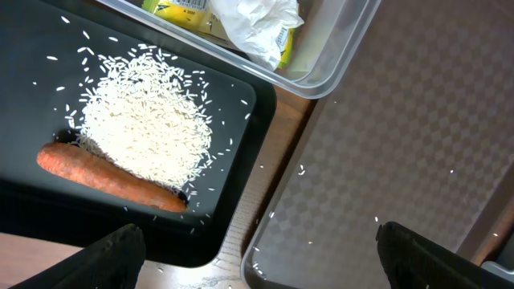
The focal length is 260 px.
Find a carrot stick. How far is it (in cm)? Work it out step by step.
Position in the image: (108, 177)
Edges: (108, 193), (117, 167)
Size in the image = √((117 − 108)² + (193 − 167)²) = 28 px
True size ≈ 2.3 cm
Depth = focal length × true size ÷ size in the image = 260 × 2.3 ÷ 28 = 21.4 cm
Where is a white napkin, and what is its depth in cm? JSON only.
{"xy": [257, 23], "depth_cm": 20.8}
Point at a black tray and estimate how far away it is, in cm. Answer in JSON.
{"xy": [240, 104], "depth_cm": 24.9}
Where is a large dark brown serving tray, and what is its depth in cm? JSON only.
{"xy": [385, 144], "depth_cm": 29.0}
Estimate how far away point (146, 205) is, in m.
0.26
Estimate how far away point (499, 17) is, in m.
0.28
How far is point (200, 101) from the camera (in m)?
0.24
